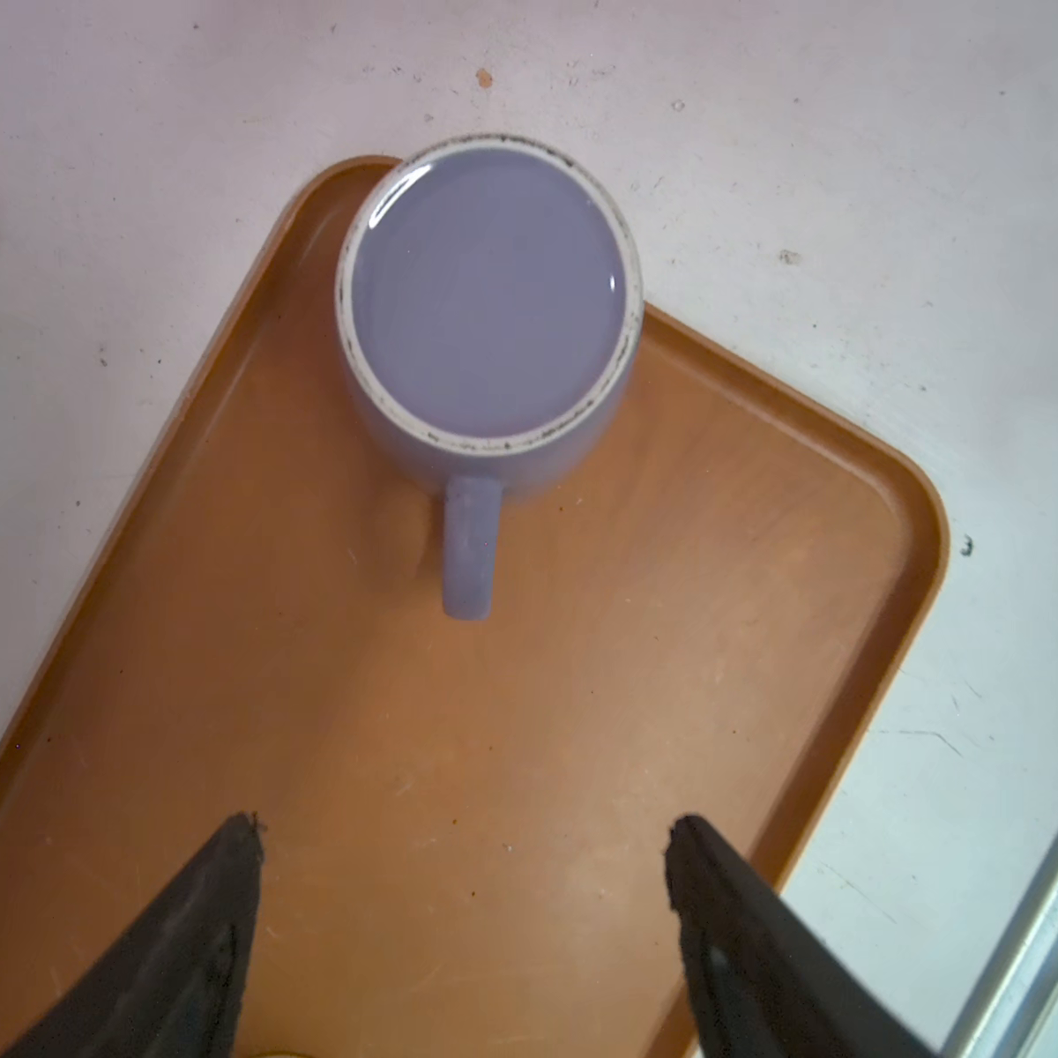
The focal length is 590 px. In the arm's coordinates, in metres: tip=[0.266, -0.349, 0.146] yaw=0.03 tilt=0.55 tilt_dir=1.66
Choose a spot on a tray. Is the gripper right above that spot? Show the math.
Tray: pixel (438, 715)
Spot straight below the gripper: (474, 692)
Error right in the image ≈ -0.013 m
Error up in the image ≈ -0.009 m
Image right, in the arm's axes = (cos(yaw), sin(yaw)) = (cos(0.03), sin(0.03)) = (1.000, 0.030)
Image up, in the arm's axes = (-sin(yaw), cos(yaw)) = (-0.030, 1.000)
Move = error right × image right + error up × image up = -0.013 × (1.000, 0.030) + (-0.009) × (-0.030, 1.000) = (-0.013, -0.009) m
Goal = tip + move = (0.266, -0.349) + (-0.013, -0.009) = (0.253, -0.358) m
Length of the move = √((-0.013)² + (-0.009)²) = 0.016 m
Lined up (within 0.02 m)? 0.016 < 0.02, so yes
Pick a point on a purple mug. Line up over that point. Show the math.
Purple mug: pixel (488, 302)
Spot straight below the gripper: (474, 692)
Error right in the image ≈ 0.005 m
Error up in the image ≈ 0.103 m
Image right, in the arm's axes = (cos(yaw), sin(yaw)) = (cos(0.03), sin(0.03)) = (1.000, 0.030)
Image up, in the arm's axes = (-sin(yaw), cos(yaw)) = (-0.030, 1.000)
Move = error right × image right + error up × image up = 0.005 × (1.000, 0.030) + 0.103 × (-0.030, 1.000) = (0.002, 0.103) m
Goal = tip + move = (0.266, -0.349) + (0.002, 0.103) = (0.268, -0.246) m
Length of the move = √(0.002² + 0.103²) = 0.103 m
Already lined up (within 0.02 m)? 0.103 ≥ 0.02, so no
